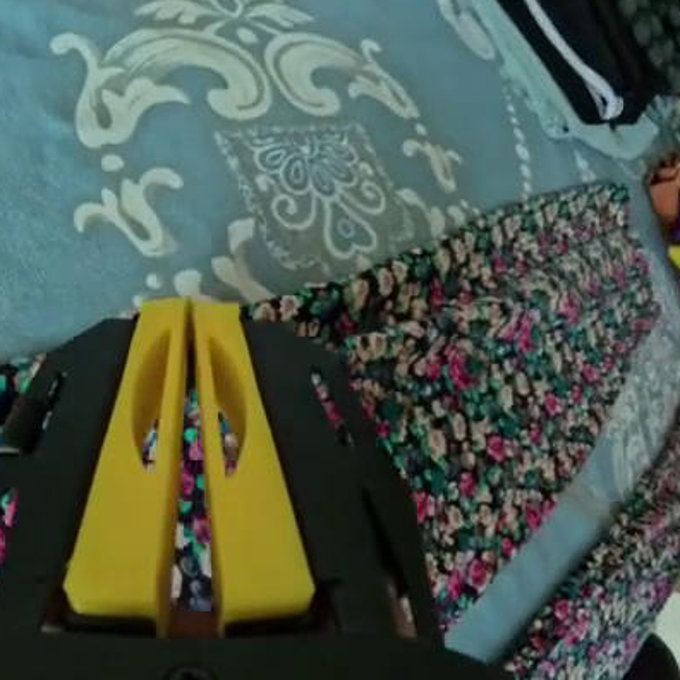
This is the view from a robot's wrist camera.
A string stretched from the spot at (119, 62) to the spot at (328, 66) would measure 6.0 in.
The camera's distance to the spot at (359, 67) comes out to 13.0 in.
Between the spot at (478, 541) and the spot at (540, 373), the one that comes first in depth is the spot at (478, 541).
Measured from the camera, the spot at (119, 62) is 8.5 in away.
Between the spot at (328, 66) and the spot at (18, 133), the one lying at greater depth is the spot at (328, 66).
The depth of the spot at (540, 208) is 17.0 in.
